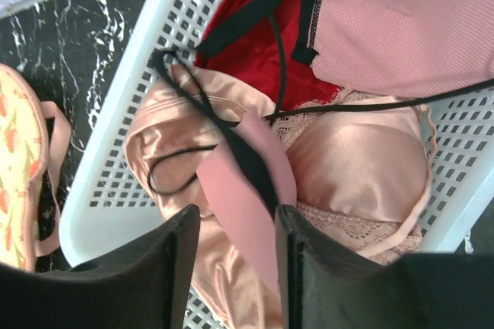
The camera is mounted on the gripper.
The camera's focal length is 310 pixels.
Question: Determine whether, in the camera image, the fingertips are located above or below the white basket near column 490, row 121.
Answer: below

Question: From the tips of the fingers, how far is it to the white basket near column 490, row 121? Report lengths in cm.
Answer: 15.9 cm

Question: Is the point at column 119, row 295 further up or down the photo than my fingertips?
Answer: down

